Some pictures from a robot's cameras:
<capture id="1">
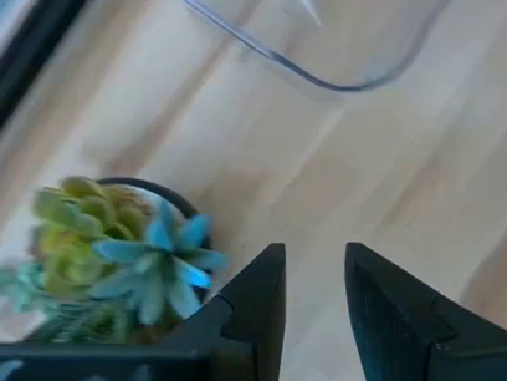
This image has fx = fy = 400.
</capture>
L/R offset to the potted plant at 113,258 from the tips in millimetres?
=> left 89
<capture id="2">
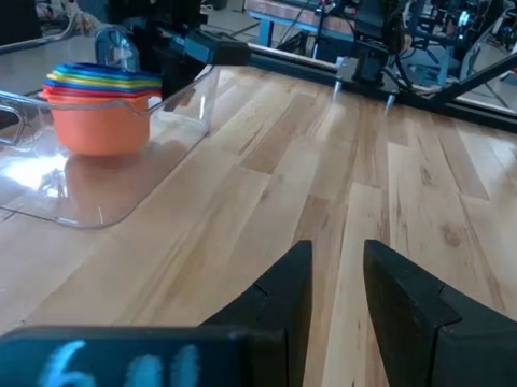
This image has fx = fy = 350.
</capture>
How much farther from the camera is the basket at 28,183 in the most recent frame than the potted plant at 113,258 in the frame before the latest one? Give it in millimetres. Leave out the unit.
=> 113
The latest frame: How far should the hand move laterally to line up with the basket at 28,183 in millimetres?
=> left 255
